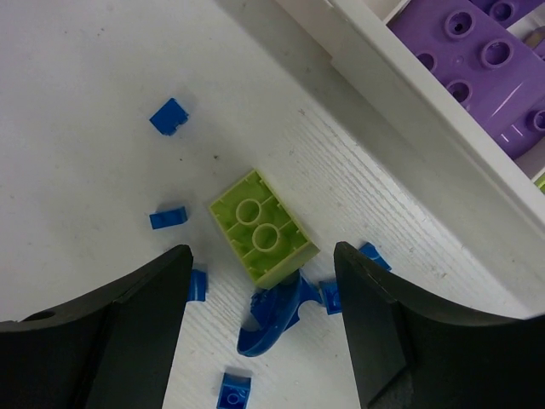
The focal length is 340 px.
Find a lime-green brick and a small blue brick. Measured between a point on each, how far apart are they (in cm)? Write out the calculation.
Lime-green brick: pixel (267, 239), depth ≈ 15.6 cm
Small blue brick: pixel (171, 115), depth ≈ 16.0 cm
Offset in the image plane ≈ 7.4 cm
Depth offset = 16.0 − 15.6 = 0.4 cm
Distance = √(offset in the image plane² + depth offset²) = √(7.4² + 0.4²) = 7.4 cm
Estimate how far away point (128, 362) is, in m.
0.09
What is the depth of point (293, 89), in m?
0.17
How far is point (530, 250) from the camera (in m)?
0.15
